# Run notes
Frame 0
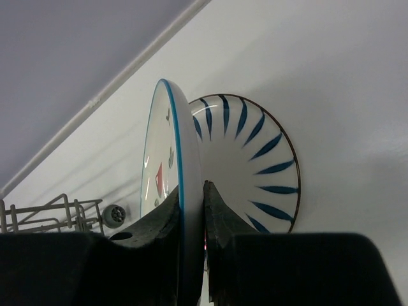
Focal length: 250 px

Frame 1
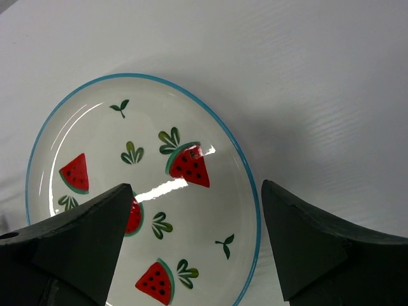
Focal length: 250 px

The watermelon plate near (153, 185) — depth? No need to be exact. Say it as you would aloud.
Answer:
one hundred ninety-three millimetres
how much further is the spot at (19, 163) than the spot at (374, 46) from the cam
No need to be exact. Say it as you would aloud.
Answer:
one hundred three millimetres
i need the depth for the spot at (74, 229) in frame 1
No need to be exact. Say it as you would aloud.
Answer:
eighty-four millimetres
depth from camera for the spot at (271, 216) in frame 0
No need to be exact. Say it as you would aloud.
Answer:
two hundred forty-three millimetres
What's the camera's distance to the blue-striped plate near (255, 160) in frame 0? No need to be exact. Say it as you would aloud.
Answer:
two hundred fifty-nine millimetres
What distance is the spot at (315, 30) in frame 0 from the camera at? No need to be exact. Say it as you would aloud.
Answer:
two hundred forty-three millimetres
